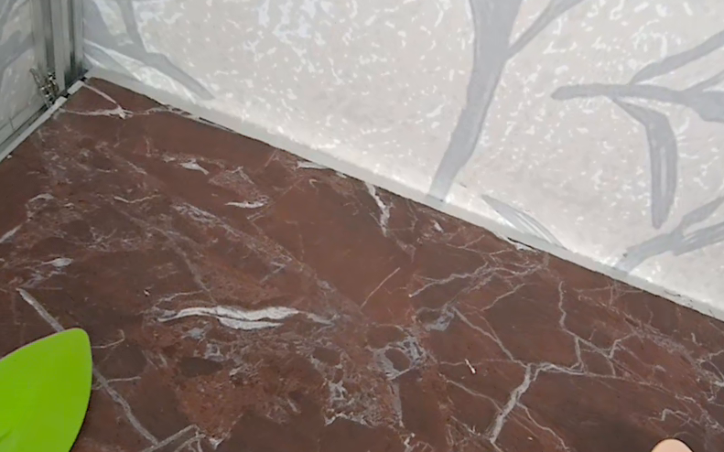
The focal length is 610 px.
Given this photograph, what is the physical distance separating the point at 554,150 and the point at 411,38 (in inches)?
6.52

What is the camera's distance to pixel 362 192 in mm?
574

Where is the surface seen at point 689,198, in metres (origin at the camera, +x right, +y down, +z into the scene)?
(0.306, -0.024, 0.576)

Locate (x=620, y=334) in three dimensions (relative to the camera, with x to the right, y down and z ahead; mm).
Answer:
(228, 90, 545)

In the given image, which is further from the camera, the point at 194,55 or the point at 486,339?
the point at 194,55

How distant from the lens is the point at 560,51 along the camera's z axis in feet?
1.706

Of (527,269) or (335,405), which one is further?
(527,269)

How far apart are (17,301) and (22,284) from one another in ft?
0.047

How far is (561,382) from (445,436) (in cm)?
12.1

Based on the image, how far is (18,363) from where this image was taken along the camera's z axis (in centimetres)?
36.4

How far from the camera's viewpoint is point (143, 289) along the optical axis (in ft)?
1.439

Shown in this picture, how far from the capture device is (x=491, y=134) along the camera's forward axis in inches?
22.74

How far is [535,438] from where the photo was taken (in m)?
0.446

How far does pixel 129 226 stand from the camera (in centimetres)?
47.2

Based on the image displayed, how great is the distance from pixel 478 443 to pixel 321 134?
12.41 inches

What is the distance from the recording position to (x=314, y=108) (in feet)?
1.965

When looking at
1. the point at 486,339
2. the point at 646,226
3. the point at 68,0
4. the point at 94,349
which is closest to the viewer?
the point at 94,349

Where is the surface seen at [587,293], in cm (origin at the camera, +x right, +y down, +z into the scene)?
(20.7, 5.8, 56.8)

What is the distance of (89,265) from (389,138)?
11.63 inches

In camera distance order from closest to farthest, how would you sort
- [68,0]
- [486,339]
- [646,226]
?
[486,339] < [68,0] < [646,226]

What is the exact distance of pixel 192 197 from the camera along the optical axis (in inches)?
20.14

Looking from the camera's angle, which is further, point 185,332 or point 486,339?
point 486,339

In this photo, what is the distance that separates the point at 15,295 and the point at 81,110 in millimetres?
196
